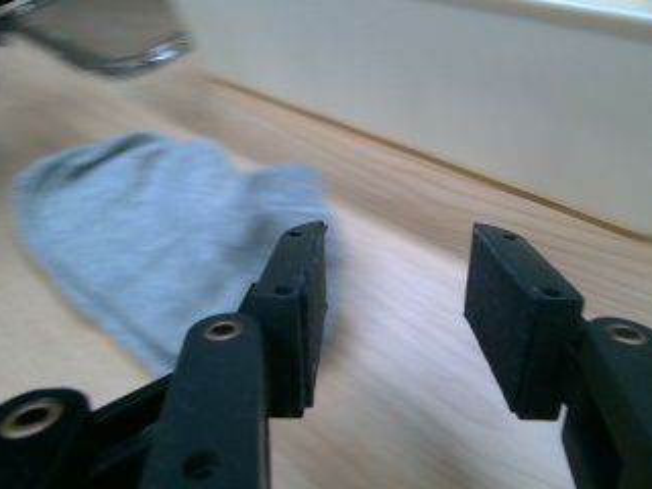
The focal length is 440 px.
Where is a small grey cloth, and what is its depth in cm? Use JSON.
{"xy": [151, 225], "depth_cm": 18.2}
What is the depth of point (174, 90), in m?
0.269
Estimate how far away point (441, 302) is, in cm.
15.4
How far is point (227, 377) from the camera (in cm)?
5.6
